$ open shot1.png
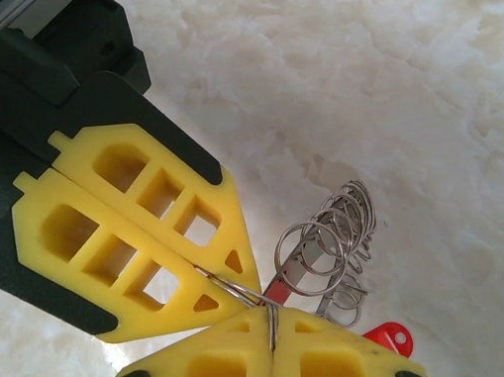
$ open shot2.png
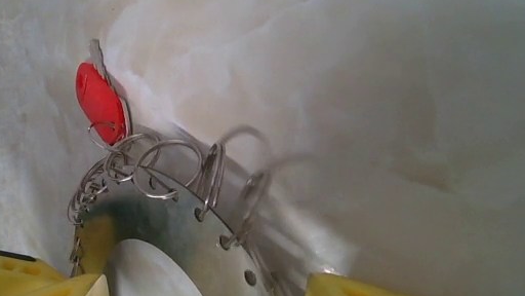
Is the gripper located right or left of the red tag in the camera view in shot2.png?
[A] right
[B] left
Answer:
[A] right
